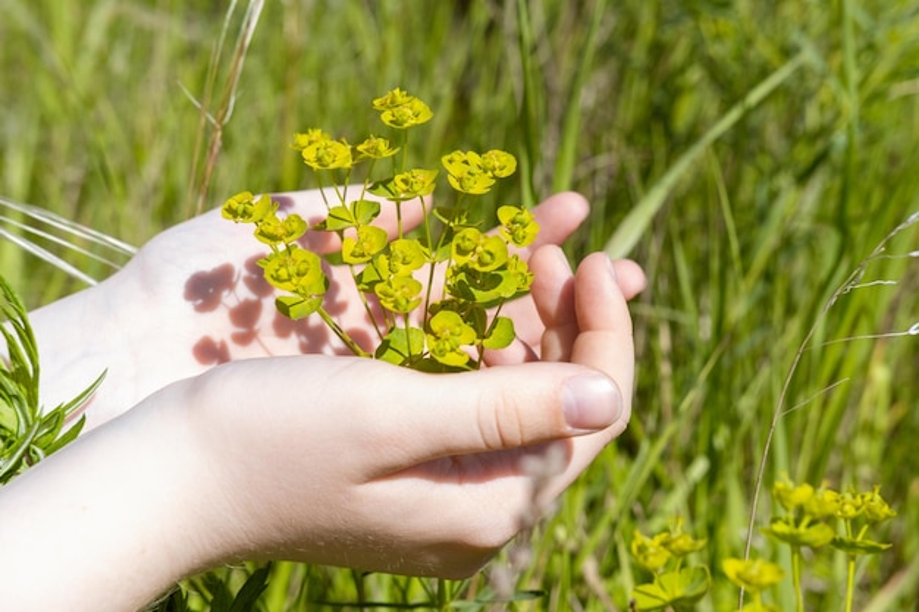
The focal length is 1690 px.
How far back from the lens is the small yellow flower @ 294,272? The camera is 0.400m from the small yellow flower @ 294,272.
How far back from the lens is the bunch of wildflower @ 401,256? The camera is 0.397m from the bunch of wildflower @ 401,256.
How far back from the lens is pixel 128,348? The camera is 0.478m from pixel 128,348.
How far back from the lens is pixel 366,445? The camera is 0.382m from pixel 366,445.
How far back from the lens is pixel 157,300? The camera is 0.482m from pixel 157,300.
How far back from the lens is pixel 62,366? The camera is 0.477m from pixel 62,366.
